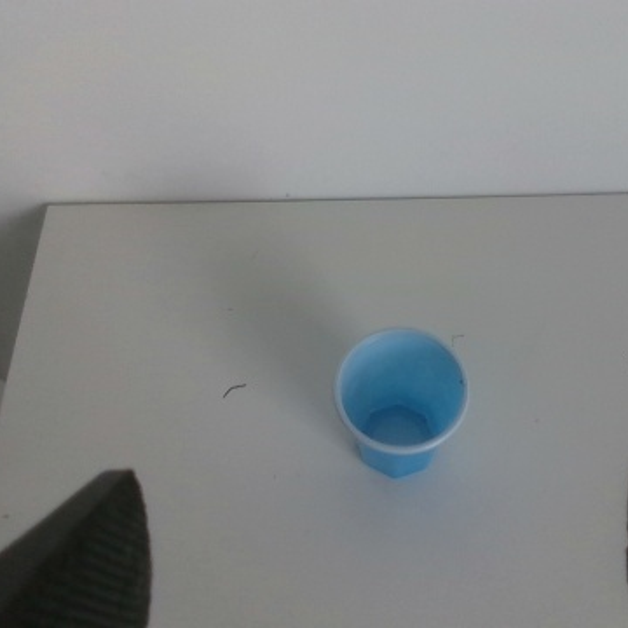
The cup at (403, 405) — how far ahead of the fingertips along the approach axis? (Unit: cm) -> about 33.0 cm
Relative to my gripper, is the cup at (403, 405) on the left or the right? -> right
